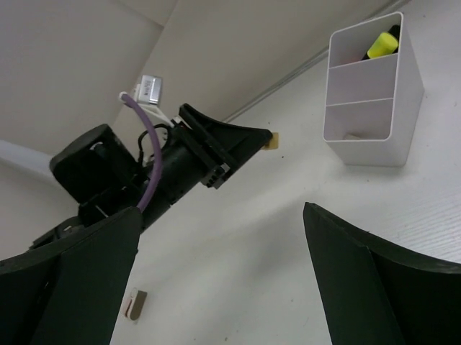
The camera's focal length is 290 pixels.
[INFO] grip width for the yellow cap at pixel 386,43: 2.5 centimetres
[INFO] distance camera to the small yellow eraser at pixel 272,144: 37.6 centimetres
[INFO] the yellow cap at pixel 386,43 camera distance: 34.4 centimetres
